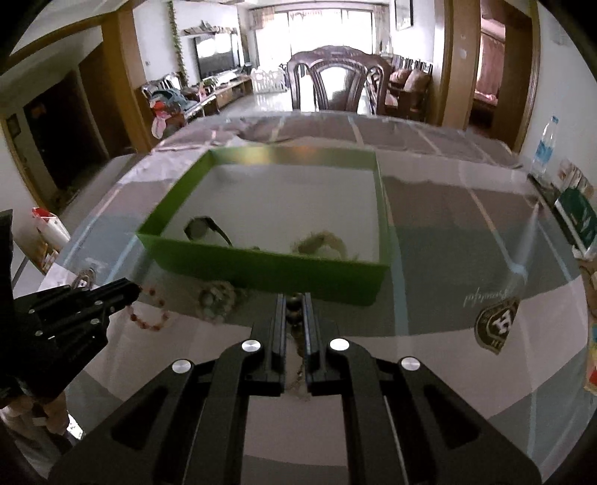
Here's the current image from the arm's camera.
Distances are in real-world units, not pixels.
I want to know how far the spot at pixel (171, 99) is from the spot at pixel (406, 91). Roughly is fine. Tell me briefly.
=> 288cm
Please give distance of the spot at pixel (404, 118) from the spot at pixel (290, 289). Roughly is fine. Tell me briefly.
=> Estimated: 266cm.
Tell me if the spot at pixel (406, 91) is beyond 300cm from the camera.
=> No.
